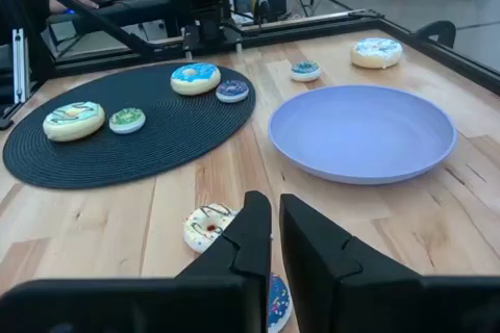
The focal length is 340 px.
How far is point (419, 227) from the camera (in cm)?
27.9
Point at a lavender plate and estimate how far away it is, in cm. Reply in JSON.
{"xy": [364, 134], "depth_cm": 39.2}
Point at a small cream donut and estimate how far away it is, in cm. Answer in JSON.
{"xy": [75, 120], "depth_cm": 46.7}
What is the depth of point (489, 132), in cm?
37.7
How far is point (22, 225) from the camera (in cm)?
33.6
